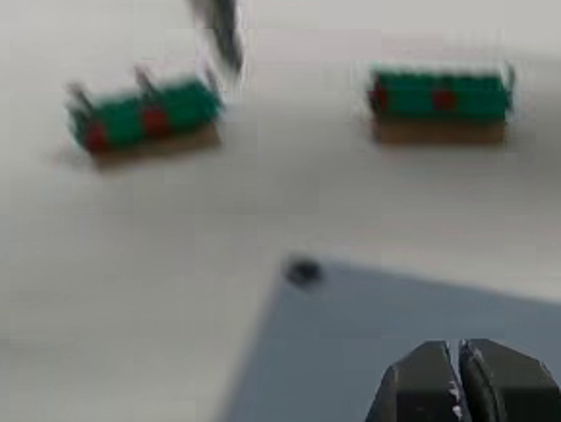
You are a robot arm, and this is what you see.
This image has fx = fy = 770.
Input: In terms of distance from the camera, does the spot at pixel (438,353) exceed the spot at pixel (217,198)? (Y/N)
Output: N
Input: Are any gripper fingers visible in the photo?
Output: Yes, at the lower right.
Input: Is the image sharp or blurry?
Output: Blurry, with soft edges.
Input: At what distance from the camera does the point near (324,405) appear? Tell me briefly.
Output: The depth is 0.121 meters.
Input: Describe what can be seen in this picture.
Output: Two green items with red patches, each with a brown base, sit on a pale surface. A flat blue-grey panel with a dark round spot at its corner lies nearer the camera. Dark gripper fingers show at the lower right, and a blurry grey object pokes in from the top.
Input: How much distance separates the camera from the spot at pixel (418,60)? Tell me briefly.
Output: About 0.288 meters from the camera.
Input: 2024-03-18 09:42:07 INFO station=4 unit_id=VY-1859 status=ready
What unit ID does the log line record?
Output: The log line records the unit ID VY-1859.
